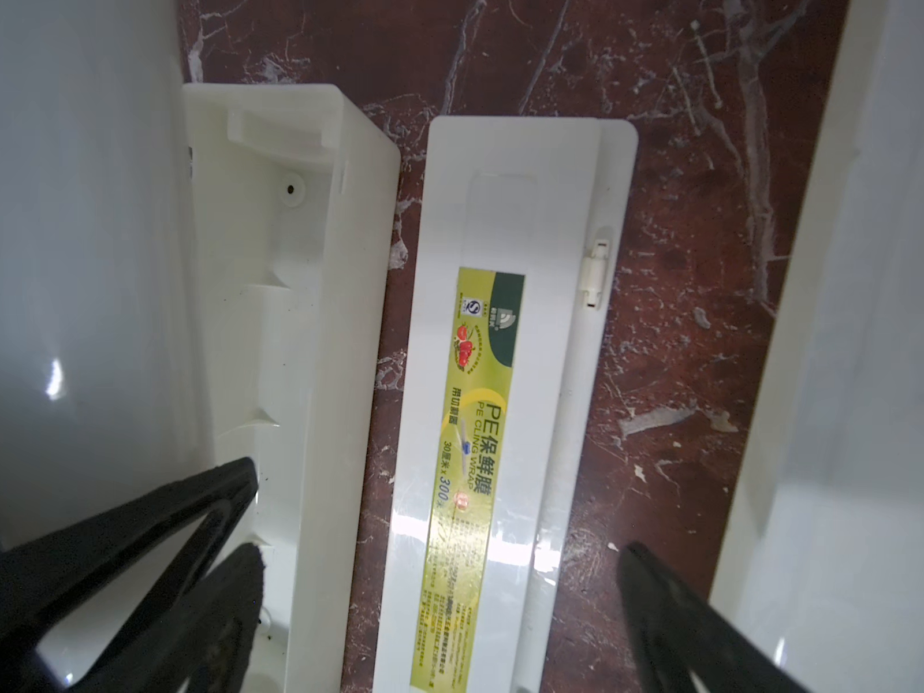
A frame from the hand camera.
Prompt: How much do I need to move up or down, in my own frame, to center the gripper on the pale roll seen at (66, 254)? No need to be exact.
Response: 0.06m up in the tool frame.

Prompt: Need the left-right offset of the pale roll seen at (66, 254) wrt the fingertips. No need to be exact.
Response: It's 0.09m to the left.

Prompt: Tell me the sideways distance I'd have to cover to line up with the lid seen at (497, 384). No need to be exact.
Response: That's 0.03m to the right.

Prompt: Suppose you drive the end effector forward by 0.04m. Would you still come up short of the pale roll seen at (66, 254)?
Response: No

Prompt: How far does the hand need to go straight ahead to be even with the lid seen at (497, 384)? No need to be exact.
Response: Still 0.09m.

